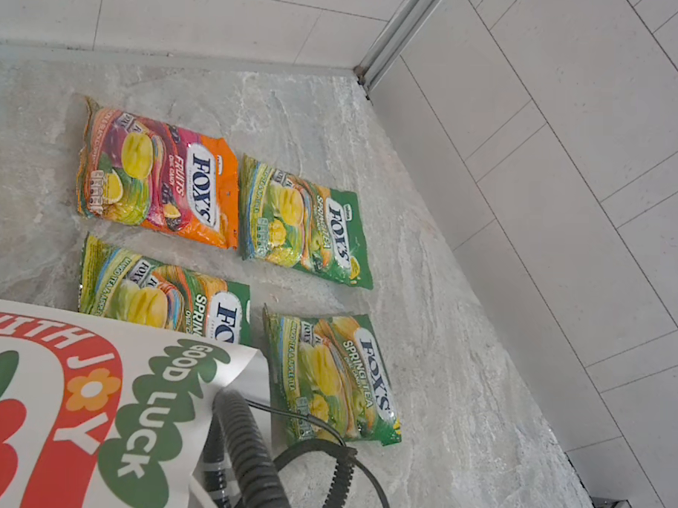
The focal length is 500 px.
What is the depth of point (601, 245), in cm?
65.1
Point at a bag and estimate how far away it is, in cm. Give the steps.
Location: (157, 176)
Edges: (82, 154), (238, 192)
Apparent span = sqrt((238 - 82)^2 + (192 - 154)^2) = 161 px
True span: about 16.4 cm
Distance = focal length * true span / apparent span = 500 * 16.4 / 161 = 50.9 cm
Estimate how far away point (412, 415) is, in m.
0.570
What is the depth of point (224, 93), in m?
0.633
